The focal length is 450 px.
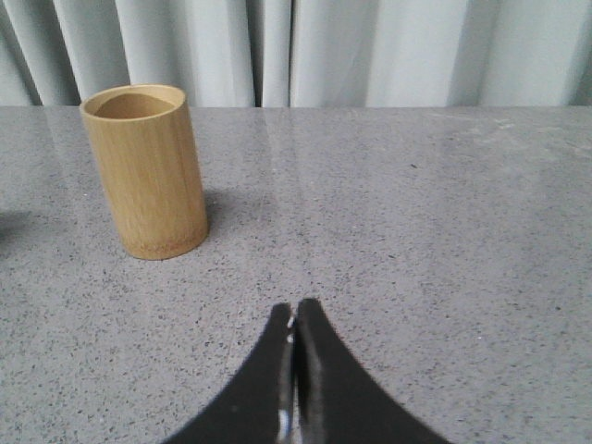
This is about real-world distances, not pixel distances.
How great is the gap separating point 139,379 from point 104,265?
128mm

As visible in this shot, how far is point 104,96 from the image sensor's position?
0.37 metres

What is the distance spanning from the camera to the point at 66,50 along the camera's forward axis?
0.70 meters

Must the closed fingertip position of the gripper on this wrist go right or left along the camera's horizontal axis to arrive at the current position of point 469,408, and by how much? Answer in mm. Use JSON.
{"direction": "right", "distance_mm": 101}

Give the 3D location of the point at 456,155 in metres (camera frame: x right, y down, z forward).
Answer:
(0.196, -0.067, 0.550)

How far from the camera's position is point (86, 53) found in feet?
2.25

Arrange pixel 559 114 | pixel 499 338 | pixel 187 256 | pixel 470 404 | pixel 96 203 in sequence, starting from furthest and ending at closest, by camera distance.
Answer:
pixel 559 114 > pixel 96 203 > pixel 187 256 > pixel 499 338 > pixel 470 404

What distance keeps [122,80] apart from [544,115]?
2.080ft

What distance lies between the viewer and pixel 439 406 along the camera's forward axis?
27.2cm

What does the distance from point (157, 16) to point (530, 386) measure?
2.089 ft

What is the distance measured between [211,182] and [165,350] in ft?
0.77

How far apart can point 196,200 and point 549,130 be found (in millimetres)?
481

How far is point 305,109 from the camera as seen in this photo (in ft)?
2.26

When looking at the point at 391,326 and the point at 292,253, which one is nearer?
the point at 391,326

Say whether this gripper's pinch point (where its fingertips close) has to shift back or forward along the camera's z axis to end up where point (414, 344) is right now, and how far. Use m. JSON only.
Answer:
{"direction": "forward", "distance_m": 0.195}

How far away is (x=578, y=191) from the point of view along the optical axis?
475mm

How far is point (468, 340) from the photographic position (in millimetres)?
313

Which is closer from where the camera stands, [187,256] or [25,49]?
[187,256]

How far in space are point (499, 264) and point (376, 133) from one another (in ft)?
0.91

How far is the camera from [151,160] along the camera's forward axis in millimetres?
340

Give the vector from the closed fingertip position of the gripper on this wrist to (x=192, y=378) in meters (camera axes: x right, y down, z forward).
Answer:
(-0.067, 0.075, 0.175)

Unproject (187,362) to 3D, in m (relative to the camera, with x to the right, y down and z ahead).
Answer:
(-0.070, 0.100, 0.302)

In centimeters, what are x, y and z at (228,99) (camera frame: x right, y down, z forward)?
(-9.9, -17.2, 70.1)

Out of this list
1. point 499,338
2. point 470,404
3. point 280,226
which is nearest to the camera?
point 470,404

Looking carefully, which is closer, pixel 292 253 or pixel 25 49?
pixel 292 253

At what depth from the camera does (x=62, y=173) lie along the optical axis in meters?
0.53

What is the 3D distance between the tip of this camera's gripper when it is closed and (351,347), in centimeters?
20.6
